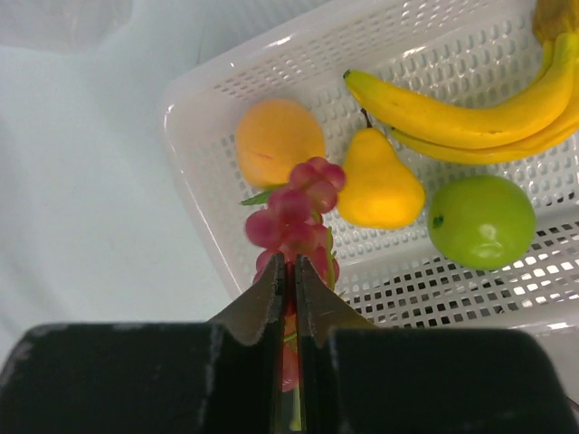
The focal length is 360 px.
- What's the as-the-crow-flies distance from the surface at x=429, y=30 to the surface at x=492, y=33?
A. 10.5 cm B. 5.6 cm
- B
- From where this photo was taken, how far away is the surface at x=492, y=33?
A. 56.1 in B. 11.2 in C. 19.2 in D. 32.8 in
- B
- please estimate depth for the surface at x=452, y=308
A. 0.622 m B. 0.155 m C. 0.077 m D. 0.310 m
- D
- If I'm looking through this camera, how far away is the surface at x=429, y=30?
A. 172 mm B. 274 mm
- B
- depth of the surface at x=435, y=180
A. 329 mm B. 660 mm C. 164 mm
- A
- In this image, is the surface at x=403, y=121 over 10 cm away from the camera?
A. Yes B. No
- A
